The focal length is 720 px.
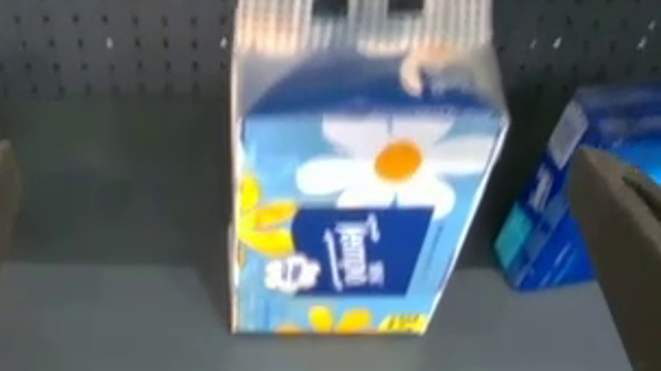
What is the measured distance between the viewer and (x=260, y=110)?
35.6 centimetres

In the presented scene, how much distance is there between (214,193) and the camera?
0.582m

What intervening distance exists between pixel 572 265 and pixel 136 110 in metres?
0.381

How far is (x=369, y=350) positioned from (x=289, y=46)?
0.760 feet

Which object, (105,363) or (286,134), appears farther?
(105,363)

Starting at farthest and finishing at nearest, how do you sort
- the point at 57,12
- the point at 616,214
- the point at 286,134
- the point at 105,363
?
the point at 57,12
the point at 105,363
the point at 286,134
the point at 616,214

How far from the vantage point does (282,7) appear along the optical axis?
1.207ft

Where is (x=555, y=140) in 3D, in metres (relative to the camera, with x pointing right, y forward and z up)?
(0.143, 0.490, 0.029)

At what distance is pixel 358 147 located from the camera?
14.78 inches

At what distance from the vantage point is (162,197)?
0.572 metres

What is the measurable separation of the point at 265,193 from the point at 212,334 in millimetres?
156

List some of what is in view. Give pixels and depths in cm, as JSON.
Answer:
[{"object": "blue-and-white tissue pack", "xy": [369, 171], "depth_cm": 38.8}]

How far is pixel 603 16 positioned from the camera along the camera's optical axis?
0.651 meters

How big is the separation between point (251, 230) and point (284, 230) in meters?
0.019

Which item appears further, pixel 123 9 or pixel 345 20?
pixel 123 9

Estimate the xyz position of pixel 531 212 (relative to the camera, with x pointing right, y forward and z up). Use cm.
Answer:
(13.7, 52.5, -1.9)

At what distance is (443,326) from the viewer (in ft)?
1.739

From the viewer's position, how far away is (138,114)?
63.2 cm
